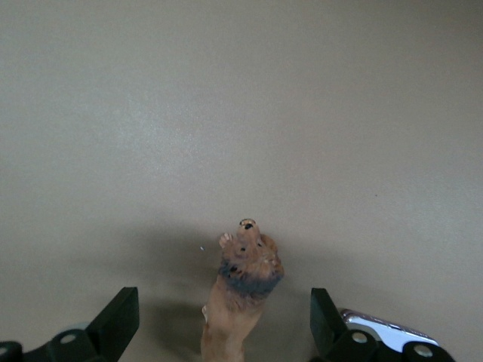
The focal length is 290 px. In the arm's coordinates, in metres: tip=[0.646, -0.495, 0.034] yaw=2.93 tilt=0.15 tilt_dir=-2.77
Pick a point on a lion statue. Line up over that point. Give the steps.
Lion statue: pixel (240, 291)
Spot straight below the gripper: (224, 291)
Error right in the image ≈ 0.009 m
Error up in the image ≈ 0.002 m
Image right, in the arm's axes = (cos(yaw), sin(yaw)) = (cos(2.93), sin(2.93)) = (-0.978, 0.210)
Image up, in the arm's axes = (-sin(yaw), cos(yaw)) = (-0.210, -0.978)
Move = error right × image right + error up × image up = 0.009 × (-0.978, 0.210) + 0.002 × (-0.210, -0.978) = (-0.009, 0.000) m
Target = tip + move = (0.646, -0.495) + (-0.009, 0.000) = (0.637, -0.495) m
Distance to move = √((-0.009)² + 0.000²) = 0.009 m
Lined up before the move (within 0.02 m)? 0.009 < 0.02, so yes
